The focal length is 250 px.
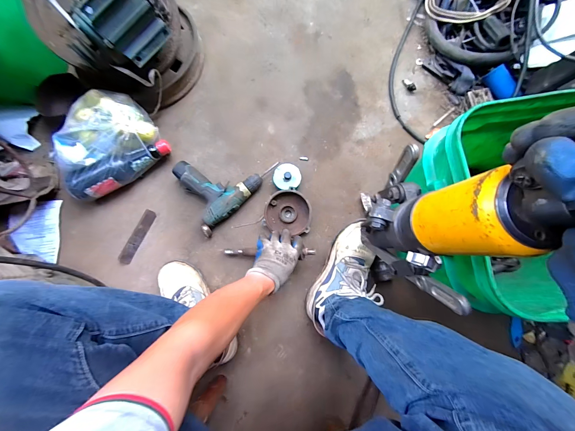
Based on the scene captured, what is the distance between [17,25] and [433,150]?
3.044 feet

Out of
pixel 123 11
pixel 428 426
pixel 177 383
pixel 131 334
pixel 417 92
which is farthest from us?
pixel 417 92

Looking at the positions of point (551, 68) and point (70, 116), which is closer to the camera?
point (551, 68)

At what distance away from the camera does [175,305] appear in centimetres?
47.1

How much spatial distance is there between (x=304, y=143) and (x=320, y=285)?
1.259 feet

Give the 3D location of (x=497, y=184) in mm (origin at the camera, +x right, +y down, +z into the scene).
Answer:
(150, -22, 179)

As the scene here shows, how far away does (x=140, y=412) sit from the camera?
0.692 ft

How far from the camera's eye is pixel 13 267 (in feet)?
1.617

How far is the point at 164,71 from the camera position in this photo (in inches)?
25.96

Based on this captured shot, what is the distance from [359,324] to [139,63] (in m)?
0.709

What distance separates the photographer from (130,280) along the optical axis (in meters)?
0.659

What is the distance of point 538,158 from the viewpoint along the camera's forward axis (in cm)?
13.1

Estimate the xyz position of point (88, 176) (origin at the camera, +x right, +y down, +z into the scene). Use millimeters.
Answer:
(-488, -95, 618)

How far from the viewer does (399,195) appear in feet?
1.091

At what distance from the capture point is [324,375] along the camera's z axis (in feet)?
1.997

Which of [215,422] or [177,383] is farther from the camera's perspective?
[215,422]

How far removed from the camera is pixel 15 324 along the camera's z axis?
0.226 meters

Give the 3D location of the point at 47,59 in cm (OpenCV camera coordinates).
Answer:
(-65.1, -42.2, 68.2)

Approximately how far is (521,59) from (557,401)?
0.719 metres

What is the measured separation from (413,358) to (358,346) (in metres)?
0.110

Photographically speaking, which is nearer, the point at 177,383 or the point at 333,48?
the point at 177,383

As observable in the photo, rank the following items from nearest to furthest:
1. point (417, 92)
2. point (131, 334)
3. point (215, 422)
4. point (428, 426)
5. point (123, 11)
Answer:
1. point (428, 426)
2. point (131, 334)
3. point (123, 11)
4. point (215, 422)
5. point (417, 92)

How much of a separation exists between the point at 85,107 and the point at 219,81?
33.8cm
